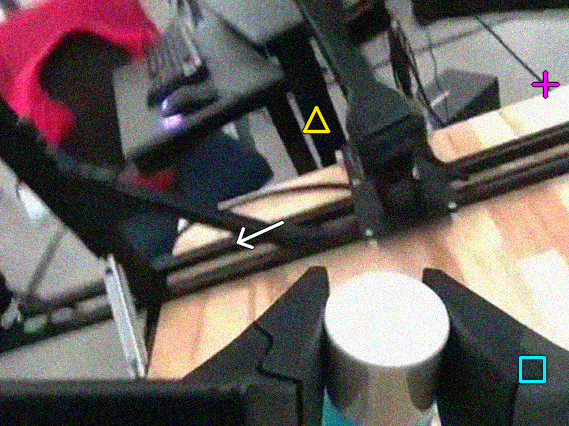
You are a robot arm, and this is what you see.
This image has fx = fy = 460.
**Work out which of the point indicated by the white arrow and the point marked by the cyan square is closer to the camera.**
the point marked by the cyan square

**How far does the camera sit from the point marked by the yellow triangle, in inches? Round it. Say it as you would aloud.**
thirty-nine inches

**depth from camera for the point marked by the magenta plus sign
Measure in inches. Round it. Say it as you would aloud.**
eighty-one inches

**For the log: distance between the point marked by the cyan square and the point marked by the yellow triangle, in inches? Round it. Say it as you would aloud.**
thirty-eight inches

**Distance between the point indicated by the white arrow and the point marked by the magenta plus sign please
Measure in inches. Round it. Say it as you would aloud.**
seventy-nine inches

